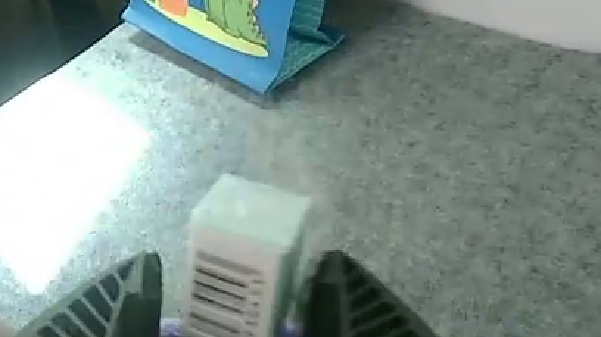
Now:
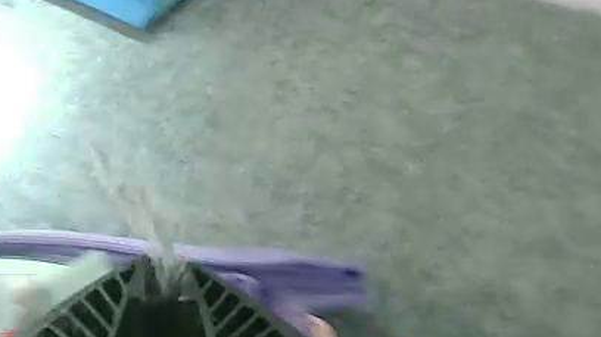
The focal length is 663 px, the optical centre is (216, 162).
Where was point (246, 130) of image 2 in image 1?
[379, 218]
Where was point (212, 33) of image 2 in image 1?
[342, 105]
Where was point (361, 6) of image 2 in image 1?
[519, 89]
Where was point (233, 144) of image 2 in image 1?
[363, 233]
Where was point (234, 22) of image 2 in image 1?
[367, 96]
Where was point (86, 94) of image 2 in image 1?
[198, 160]
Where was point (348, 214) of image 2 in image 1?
[508, 335]
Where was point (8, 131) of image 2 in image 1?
[111, 192]
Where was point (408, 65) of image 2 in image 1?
[580, 161]
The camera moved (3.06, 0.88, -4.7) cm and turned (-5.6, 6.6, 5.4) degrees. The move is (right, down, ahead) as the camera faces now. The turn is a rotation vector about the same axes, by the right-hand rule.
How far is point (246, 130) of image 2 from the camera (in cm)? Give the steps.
Same point in image 1: (379, 218)
Lens distortion: small
With the camera's turn undone = (379, 218) rotated by (5.6, -6.6, -5.4) degrees = (301, 141)
Shift in x = 301 - 246 = 55 px
Pixels from centre = 301 - 216 = 85 px
Depth = (focal length * move right - pixels from centre * move ahead) / shift = (663 * 3.06 - 85 * (-4.7)) / 55 = (2028.78 - (-399.5)) / 55 = 2428.28 / 55 = 44.2 cm
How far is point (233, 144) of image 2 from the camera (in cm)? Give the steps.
Same point in image 1: (363, 233)
Lens distortion: small
With the camera's turn undone = (363, 233) rotated by (5.6, -6.6, -5.4) degrees = (287, 157)
Shift in x = 287 - 233 = 54 px
Pixels from centre = 287 - 216 = 71 px
Depth = (focal length * move right - pixels from centre * move ahead) / shift = (663 * 3.06 - 71 * (-4.7)) / 54 = (2028.78 - (-333.7)) / 54 = 2362.48 / 54 = 43.7 cm
